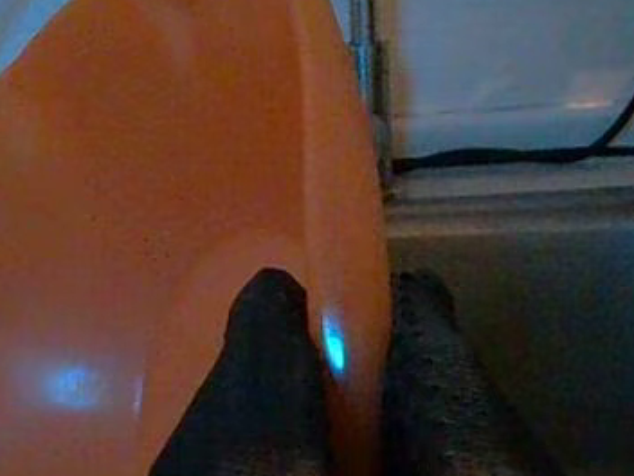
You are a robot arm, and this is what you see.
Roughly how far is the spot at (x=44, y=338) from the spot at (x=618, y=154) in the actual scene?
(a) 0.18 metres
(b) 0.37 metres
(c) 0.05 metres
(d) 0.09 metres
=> (b)
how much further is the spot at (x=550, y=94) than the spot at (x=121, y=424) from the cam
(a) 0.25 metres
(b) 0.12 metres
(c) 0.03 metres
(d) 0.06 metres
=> (a)
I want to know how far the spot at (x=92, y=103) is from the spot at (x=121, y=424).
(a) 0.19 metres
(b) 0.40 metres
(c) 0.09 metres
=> (c)
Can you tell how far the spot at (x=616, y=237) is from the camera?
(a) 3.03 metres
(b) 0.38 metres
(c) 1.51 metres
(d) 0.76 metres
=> (b)
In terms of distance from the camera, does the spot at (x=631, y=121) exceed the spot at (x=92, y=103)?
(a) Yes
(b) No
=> (a)
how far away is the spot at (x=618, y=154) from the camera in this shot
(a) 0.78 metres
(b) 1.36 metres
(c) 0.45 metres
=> (c)
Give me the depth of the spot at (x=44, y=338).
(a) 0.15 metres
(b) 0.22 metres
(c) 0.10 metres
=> (b)
